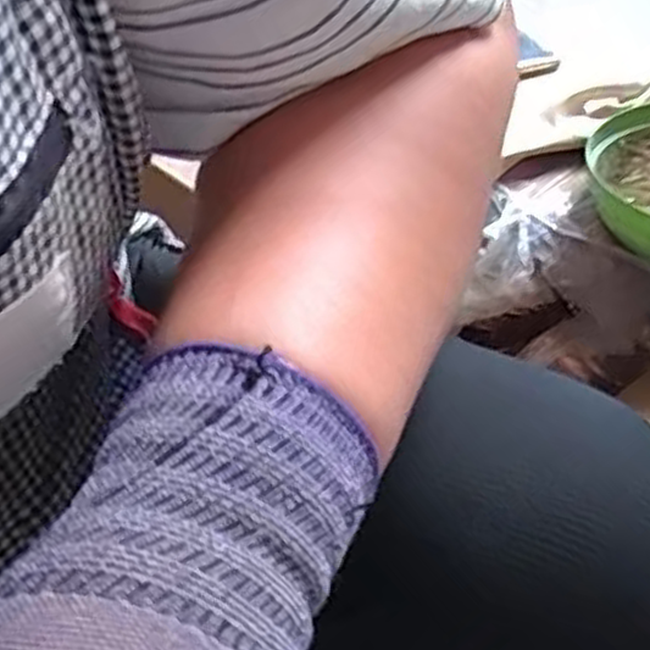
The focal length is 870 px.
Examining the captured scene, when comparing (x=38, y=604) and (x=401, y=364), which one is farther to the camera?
(x=401, y=364)

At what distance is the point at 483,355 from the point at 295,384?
164 mm

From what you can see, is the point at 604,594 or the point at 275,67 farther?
the point at 604,594

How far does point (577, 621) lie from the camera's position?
31.6cm

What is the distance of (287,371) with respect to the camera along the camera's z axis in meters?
0.21

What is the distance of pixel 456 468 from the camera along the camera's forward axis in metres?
0.35

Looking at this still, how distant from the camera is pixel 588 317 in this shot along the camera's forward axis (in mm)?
735

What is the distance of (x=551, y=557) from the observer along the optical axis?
32.5 cm

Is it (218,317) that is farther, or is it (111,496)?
(218,317)

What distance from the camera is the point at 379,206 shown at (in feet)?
0.82

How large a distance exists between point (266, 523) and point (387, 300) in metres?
0.08

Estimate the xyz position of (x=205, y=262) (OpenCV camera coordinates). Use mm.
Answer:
(-32, -17, 244)

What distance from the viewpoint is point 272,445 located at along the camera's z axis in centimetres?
20.0

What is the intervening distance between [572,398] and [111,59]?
21.3cm

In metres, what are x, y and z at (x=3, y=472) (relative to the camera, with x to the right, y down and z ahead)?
(-0.097, 0.045, 0.265)

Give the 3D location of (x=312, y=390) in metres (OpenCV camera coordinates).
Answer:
(-0.003, 0.016, 0.213)

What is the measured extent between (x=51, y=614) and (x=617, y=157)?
27.23 inches

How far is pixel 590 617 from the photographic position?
31.5 cm

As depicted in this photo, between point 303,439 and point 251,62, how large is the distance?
108mm

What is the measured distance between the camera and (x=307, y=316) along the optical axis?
22.6 centimetres

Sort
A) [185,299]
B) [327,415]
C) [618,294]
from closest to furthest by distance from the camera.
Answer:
[327,415] → [185,299] → [618,294]

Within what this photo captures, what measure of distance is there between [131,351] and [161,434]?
0.14m

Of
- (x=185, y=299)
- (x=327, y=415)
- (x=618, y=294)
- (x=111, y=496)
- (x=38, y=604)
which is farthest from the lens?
(x=618, y=294)
